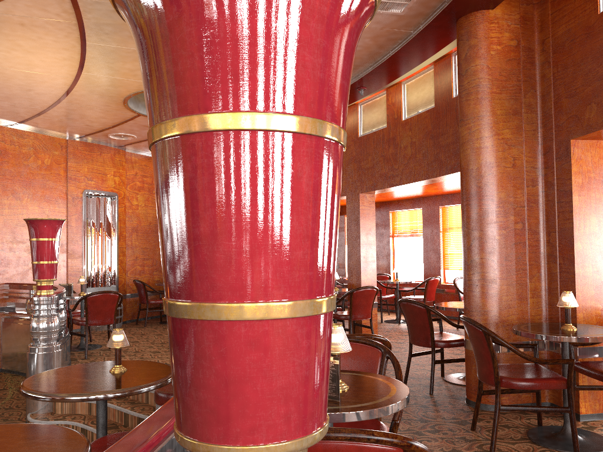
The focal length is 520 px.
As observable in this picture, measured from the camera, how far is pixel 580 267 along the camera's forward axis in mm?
3824

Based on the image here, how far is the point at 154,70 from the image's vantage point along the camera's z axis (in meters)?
0.66

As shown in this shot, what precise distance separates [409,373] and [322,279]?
4952 mm

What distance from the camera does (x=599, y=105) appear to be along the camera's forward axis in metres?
3.55

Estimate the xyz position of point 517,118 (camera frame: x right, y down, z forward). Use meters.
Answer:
(1.72, -0.91, 4.15)

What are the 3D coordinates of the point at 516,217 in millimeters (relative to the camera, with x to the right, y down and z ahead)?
(1698, -125, 4119)

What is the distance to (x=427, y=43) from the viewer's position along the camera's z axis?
481cm

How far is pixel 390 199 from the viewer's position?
10.3 meters

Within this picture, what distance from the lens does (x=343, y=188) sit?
7.61 metres

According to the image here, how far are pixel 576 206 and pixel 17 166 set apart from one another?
293 inches

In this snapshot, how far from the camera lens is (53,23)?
172 inches

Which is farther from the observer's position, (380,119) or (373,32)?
(380,119)

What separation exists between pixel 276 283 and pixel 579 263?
380cm

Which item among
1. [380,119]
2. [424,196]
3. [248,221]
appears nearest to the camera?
[248,221]

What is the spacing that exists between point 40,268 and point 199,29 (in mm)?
5175

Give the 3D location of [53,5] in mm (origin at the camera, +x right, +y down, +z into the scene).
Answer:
(-1924, -1774, 4057)

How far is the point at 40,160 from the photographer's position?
813 cm

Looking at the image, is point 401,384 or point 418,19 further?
point 418,19

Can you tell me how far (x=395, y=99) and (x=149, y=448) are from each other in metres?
6.04

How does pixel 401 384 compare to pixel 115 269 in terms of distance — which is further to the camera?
pixel 115 269

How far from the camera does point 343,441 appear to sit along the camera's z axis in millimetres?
1309

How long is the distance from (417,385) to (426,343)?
48 cm

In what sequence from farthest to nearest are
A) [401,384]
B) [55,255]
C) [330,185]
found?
[55,255] → [401,384] → [330,185]
